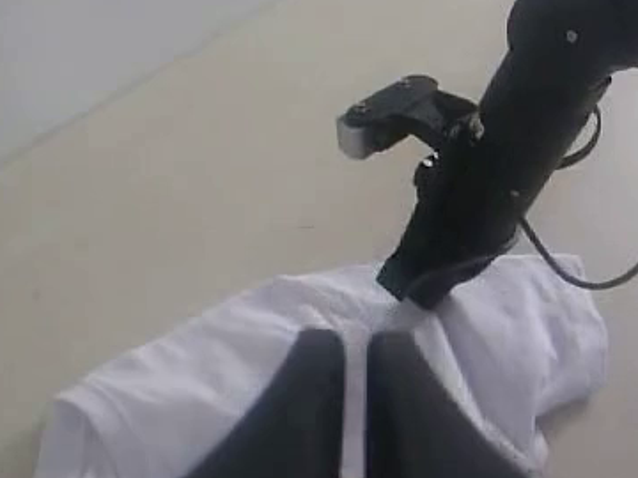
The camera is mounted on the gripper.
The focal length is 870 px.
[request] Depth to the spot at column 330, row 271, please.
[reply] 0.603 m.
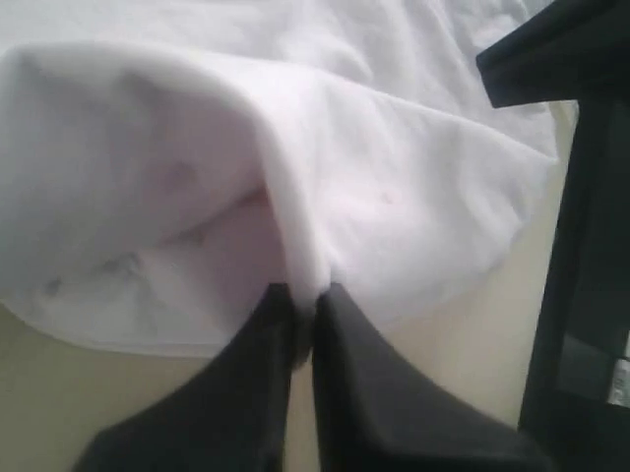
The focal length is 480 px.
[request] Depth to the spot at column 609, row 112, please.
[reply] 0.350 m.
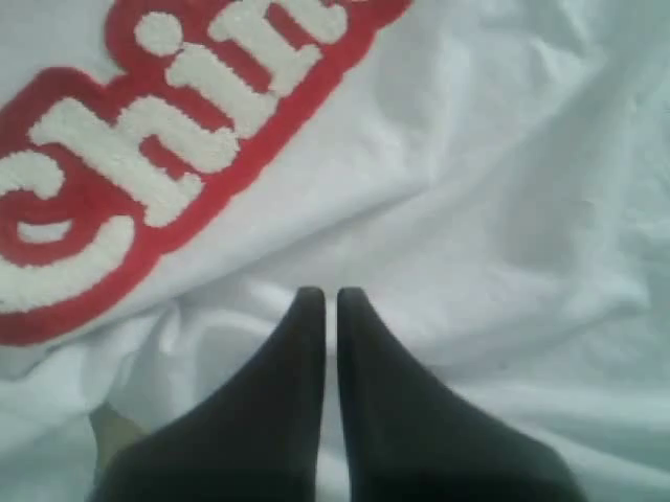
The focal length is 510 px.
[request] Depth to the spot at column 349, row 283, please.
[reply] 0.233 m.
